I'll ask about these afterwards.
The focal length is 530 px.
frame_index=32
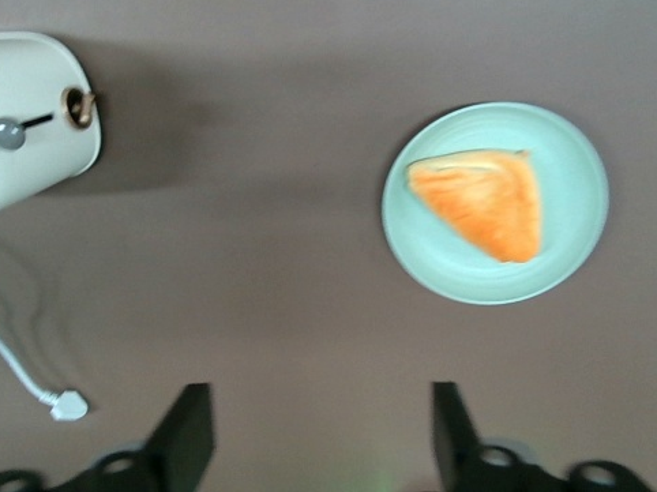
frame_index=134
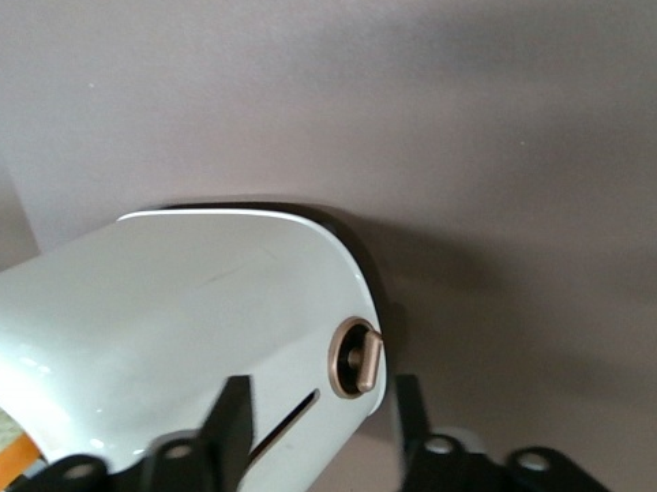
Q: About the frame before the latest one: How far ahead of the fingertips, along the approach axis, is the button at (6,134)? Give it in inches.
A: 8.8
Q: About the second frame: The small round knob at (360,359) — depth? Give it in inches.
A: 10.1
